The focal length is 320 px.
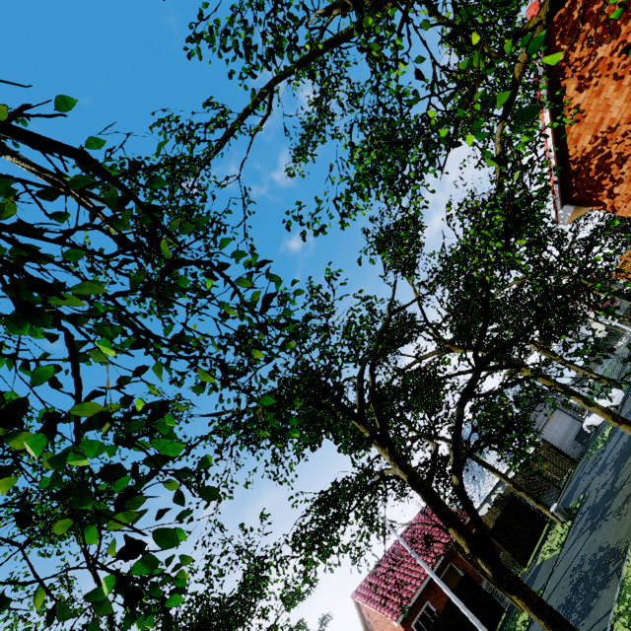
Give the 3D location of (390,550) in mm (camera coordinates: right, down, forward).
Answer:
(6843, 21335, 28625)

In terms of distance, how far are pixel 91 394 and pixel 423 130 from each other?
19.9 feet

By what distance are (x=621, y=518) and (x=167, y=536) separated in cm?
1913

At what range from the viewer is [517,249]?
22.0 feet

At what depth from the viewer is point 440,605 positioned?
73.2 ft

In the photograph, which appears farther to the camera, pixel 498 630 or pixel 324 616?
pixel 498 630

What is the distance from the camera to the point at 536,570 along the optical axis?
17953mm

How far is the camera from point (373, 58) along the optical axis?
3686 mm

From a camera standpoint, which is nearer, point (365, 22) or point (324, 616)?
point (365, 22)

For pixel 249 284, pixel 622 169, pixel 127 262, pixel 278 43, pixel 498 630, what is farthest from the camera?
pixel 498 630

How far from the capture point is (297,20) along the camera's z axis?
15.7 feet

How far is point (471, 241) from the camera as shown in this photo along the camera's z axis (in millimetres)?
10969

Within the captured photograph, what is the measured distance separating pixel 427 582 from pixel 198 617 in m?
19.2

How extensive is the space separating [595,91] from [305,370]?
38.8ft

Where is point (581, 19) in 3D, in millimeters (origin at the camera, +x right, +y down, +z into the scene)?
(4645, -5180, 5516)

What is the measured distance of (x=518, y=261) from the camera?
6.73 m

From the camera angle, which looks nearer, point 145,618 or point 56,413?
point 56,413

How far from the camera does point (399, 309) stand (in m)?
12.6

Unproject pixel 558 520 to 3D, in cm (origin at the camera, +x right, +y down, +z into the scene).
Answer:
(1503, 1265, 1952)

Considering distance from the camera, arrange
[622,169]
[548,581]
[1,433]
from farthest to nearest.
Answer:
[548,581]
[622,169]
[1,433]

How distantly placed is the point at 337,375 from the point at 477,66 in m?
6.86

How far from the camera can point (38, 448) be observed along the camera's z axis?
126 centimetres

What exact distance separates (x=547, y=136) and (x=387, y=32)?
3397mm
